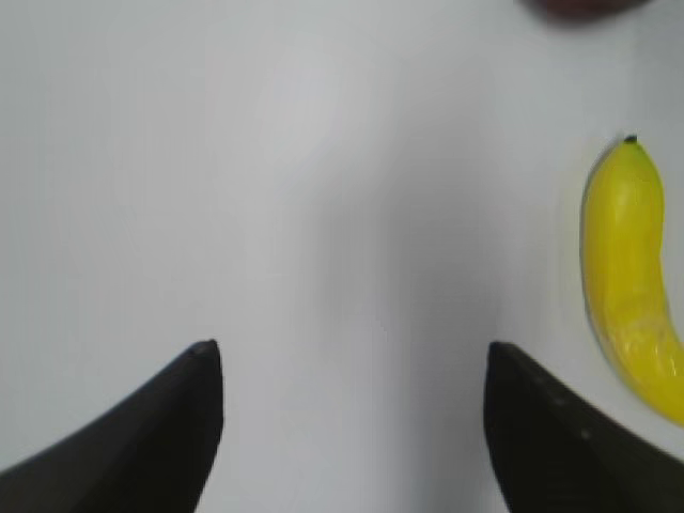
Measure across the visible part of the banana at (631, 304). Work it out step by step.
Real size ~ 13.6 cm
Endpoints: (611, 147), (644, 402)
Apparent size = sqrt((644 - 611)**2 + (402 - 147)**2) = 257 px
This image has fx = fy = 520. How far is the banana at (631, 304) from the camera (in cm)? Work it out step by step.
Depth = focal length * real size / apparent size = 520 * 13.6 / 257 = 27.5 cm
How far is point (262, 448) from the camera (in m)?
0.326
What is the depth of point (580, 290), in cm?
29.3
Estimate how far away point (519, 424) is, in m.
0.098
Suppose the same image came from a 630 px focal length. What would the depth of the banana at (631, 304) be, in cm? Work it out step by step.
Depth = focal length * real size / apparent size = 630 * 13.6 / 257 = 33.3 cm
